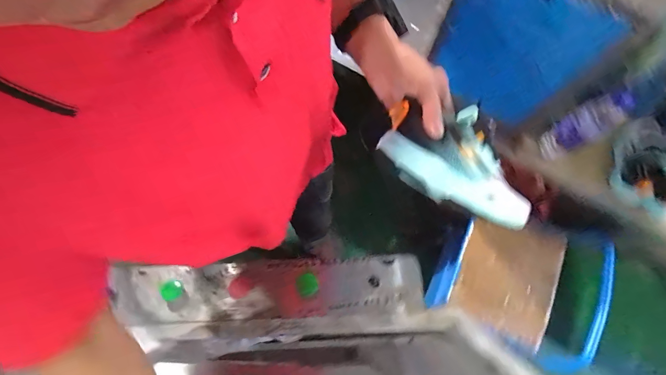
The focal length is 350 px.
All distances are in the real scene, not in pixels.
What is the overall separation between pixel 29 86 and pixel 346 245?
4.207ft

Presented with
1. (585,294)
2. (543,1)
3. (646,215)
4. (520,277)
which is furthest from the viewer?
(585,294)

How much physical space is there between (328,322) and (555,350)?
1124 mm

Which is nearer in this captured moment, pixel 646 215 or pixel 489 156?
pixel 489 156

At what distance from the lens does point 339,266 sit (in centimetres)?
67.2

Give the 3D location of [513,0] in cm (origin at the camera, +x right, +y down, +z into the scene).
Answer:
(29.8, -31.0, 58.3)

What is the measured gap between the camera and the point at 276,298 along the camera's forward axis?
0.633 meters

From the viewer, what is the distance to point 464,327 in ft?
2.071

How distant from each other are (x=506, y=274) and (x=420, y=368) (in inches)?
17.56

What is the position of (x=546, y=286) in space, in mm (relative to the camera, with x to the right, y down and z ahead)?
(587, 272, 967)

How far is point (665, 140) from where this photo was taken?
0.788 meters

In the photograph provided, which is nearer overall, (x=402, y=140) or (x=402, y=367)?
(x=402, y=140)

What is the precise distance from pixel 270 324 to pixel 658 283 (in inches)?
67.60

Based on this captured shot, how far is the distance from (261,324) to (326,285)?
0.133 m

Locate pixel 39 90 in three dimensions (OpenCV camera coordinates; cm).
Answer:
(-14.2, -4.7, 17.1)

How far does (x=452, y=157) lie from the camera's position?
419 mm

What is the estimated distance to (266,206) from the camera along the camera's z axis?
1.259 feet

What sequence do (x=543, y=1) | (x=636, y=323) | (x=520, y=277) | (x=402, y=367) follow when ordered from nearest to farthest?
(x=543, y=1), (x=402, y=367), (x=520, y=277), (x=636, y=323)

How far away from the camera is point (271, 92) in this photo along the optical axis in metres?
0.277

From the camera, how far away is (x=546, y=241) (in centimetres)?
96.1

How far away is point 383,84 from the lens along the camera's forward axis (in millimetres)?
435

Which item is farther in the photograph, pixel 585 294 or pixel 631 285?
pixel 631 285

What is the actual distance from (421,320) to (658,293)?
4.824ft
